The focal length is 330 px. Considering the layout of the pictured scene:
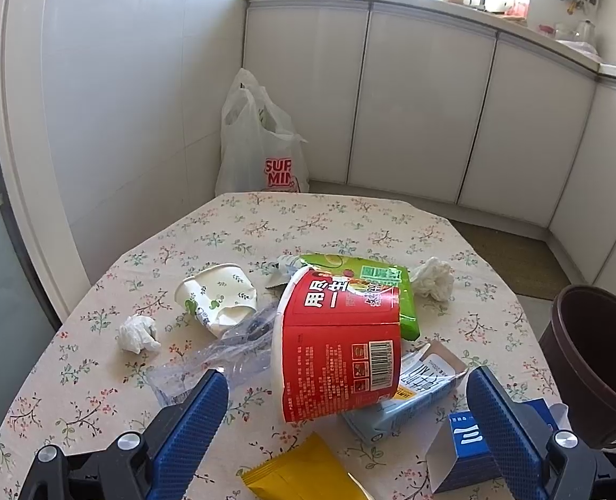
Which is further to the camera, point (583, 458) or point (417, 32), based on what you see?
point (417, 32)

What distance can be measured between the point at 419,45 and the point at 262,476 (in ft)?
3.549

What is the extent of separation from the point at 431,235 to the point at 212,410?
0.510m

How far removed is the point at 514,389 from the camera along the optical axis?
276 millimetres

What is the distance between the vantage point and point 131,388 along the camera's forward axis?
0.897 feet

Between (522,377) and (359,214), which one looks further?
(359,214)

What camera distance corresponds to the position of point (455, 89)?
2.849 feet

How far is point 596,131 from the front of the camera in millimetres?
709

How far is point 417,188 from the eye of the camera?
3.580ft

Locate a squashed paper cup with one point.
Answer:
(218, 299)

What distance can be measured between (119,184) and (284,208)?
1.150 feet

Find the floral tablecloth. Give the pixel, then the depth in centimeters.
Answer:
(258,221), 54.8 centimeters

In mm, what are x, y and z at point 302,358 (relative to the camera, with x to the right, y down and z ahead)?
(-4, 71, 209)

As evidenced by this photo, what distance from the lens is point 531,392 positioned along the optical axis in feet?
0.888

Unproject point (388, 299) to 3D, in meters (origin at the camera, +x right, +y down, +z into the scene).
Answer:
(0.057, 0.035, 0.224)

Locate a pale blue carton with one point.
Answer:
[401, 402]

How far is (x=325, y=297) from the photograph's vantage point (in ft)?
0.781

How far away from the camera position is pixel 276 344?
0.216m

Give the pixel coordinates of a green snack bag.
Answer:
[408, 306]

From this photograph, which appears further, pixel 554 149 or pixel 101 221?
pixel 554 149

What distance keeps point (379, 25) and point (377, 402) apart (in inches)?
40.09

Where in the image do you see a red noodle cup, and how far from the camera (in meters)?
(338, 343), 0.210 meters

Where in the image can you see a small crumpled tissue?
[139,333]
